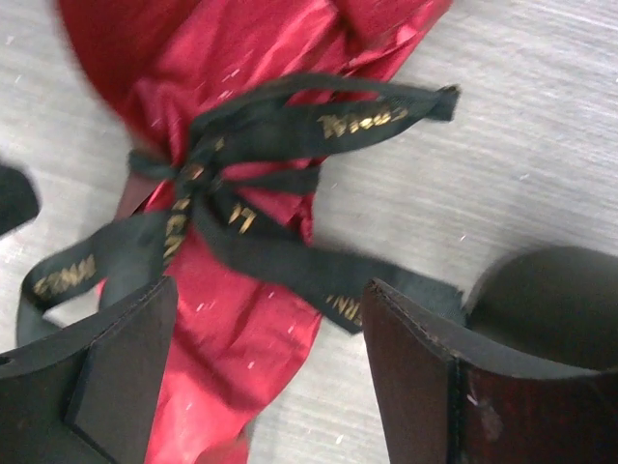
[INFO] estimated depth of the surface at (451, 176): 0.245 metres
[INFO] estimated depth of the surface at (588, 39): 0.242 metres
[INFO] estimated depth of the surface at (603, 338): 0.160 metres
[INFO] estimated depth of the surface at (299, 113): 0.189 metres
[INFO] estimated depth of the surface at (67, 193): 0.235 metres
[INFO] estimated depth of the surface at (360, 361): 0.251 metres
